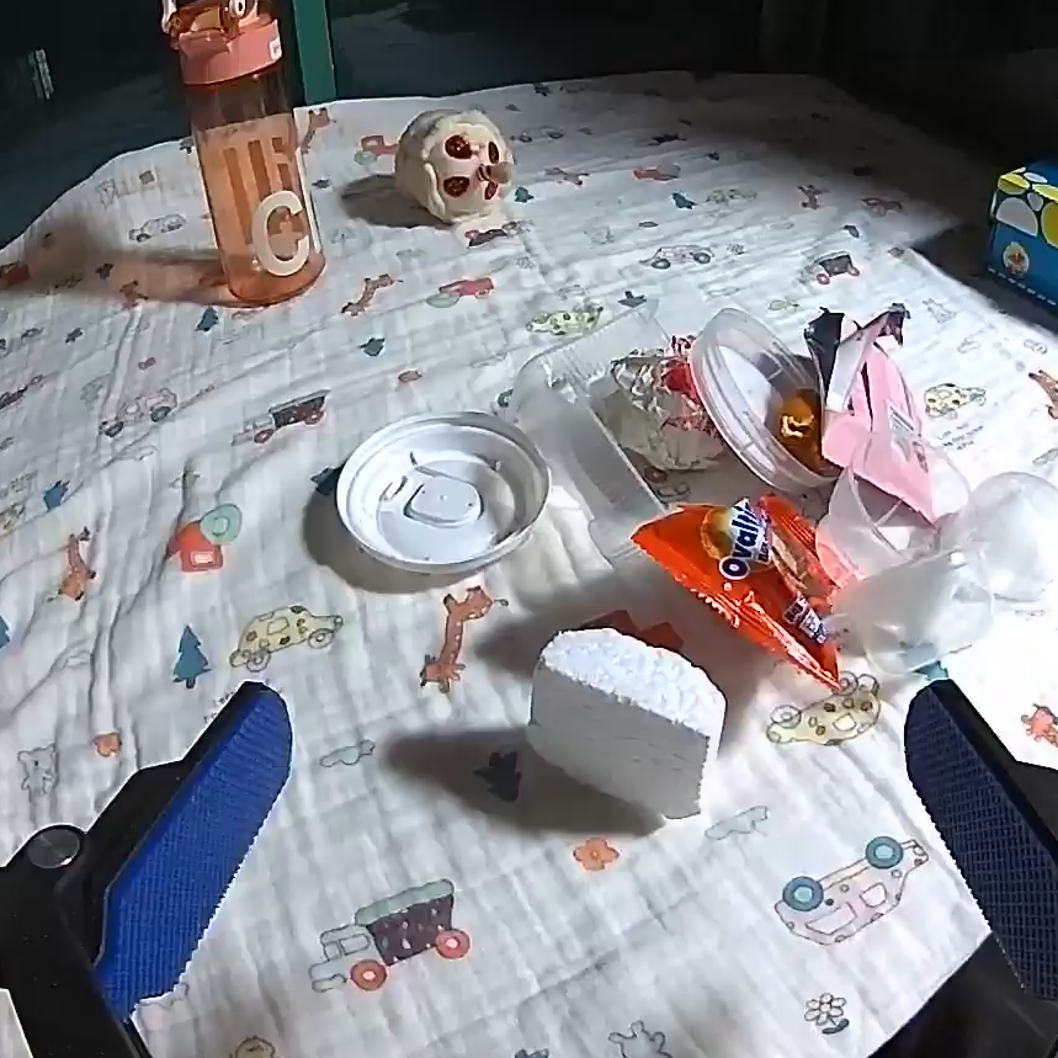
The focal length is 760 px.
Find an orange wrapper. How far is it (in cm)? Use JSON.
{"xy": [747, 558], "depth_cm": 24.8}
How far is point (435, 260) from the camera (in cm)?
51.5
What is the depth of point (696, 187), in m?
0.607
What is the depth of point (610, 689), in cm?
20.9
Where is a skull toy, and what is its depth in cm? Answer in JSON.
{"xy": [452, 158], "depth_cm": 51.2}
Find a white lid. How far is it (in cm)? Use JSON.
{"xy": [445, 496], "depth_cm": 34.3}
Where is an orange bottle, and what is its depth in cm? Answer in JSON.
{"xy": [226, 41], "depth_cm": 34.9}
